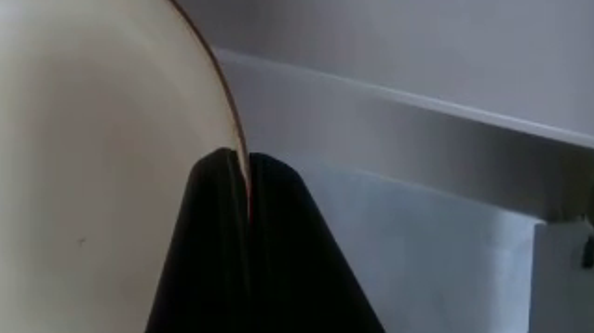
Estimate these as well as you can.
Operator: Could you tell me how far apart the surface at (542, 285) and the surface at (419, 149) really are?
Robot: 17.2 cm.
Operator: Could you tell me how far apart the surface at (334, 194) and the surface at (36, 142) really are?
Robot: 62.3 cm.
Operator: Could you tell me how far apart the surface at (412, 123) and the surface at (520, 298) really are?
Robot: 25.6 cm.
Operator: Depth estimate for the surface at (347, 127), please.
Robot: 66.5 cm.
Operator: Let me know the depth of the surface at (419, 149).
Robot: 65.3 cm.
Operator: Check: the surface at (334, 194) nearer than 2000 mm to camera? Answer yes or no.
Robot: Yes.
